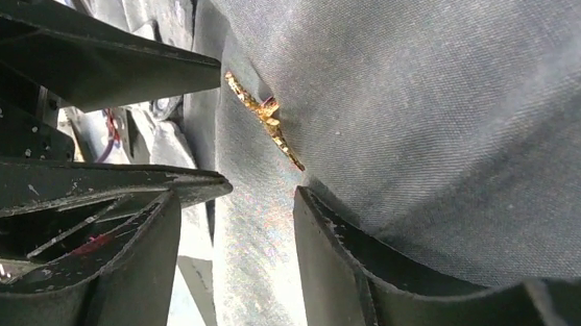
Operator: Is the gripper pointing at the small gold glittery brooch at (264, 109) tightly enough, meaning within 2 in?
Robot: Yes.
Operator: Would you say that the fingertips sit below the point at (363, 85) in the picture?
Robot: Yes.
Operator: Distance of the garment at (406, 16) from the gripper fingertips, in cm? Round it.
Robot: 9
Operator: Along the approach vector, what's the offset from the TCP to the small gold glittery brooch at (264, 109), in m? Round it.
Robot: 0.02
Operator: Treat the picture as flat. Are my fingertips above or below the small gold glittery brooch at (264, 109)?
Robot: Below.
